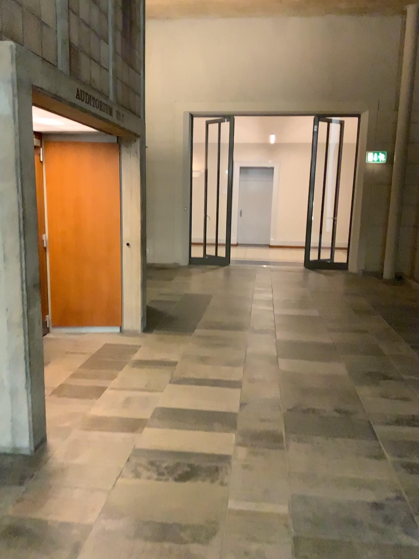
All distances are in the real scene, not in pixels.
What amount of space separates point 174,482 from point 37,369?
3.37 ft

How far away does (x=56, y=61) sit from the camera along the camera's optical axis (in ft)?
11.1

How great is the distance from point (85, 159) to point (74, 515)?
3541 millimetres

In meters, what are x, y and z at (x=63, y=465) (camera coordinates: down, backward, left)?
(1.08, -2.62, 0.82)

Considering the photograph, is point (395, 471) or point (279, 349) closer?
point (395, 471)

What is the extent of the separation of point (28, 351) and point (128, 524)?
43.1 inches

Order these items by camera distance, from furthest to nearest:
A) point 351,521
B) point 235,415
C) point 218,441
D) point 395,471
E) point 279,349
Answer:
point 279,349 > point 235,415 > point 218,441 > point 395,471 > point 351,521

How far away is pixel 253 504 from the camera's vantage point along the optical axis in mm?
2318

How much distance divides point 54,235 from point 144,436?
271 centimetres

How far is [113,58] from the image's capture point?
4.64 meters

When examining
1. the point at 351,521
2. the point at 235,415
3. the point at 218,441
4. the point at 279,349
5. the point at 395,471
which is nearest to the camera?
the point at 351,521

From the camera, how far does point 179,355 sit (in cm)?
441

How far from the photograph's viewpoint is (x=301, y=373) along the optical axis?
4043 millimetres

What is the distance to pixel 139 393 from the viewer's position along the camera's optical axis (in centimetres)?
360

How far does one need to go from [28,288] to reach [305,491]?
1863 millimetres

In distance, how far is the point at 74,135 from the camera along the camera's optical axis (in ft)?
14.5

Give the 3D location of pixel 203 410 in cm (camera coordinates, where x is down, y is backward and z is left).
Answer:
(98, -332, 4)

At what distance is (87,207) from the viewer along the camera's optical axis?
4883 millimetres

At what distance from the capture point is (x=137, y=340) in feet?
15.9

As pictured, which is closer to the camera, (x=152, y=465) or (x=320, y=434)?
(x=152, y=465)

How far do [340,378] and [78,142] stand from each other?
3326 millimetres

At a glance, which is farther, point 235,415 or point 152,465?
point 235,415

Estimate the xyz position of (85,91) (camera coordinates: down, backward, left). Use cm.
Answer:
(-129, -331, 88)
